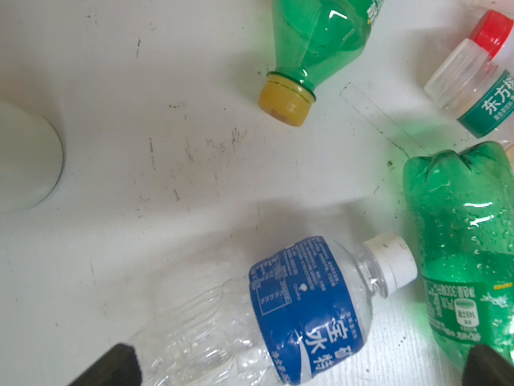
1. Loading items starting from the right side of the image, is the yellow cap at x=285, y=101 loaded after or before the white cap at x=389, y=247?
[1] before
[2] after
2
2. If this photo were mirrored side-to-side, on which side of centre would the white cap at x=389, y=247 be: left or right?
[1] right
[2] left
2
